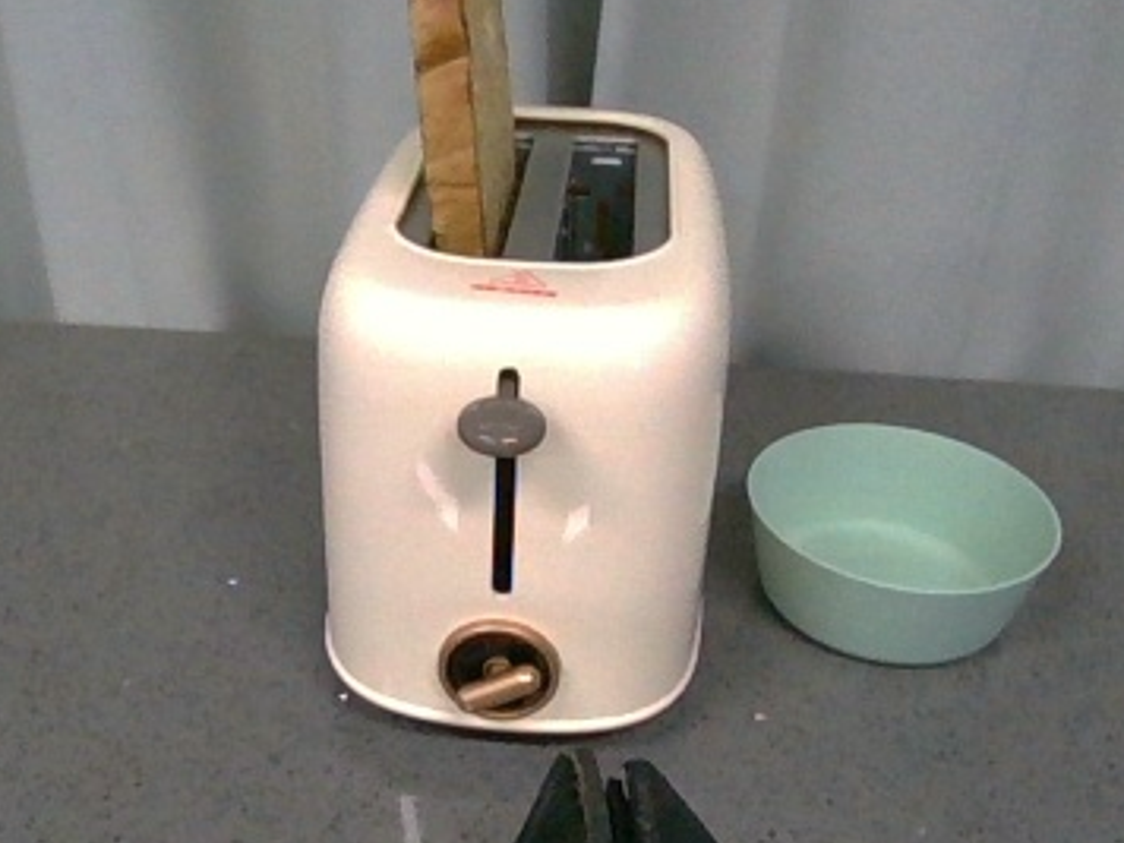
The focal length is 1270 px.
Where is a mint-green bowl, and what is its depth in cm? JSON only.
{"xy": [901, 541], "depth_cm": 54.4}
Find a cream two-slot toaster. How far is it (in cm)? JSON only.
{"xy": [516, 424], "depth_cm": 33.7}
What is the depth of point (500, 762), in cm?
43.3
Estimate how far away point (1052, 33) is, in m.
0.585
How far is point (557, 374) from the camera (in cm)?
35.1
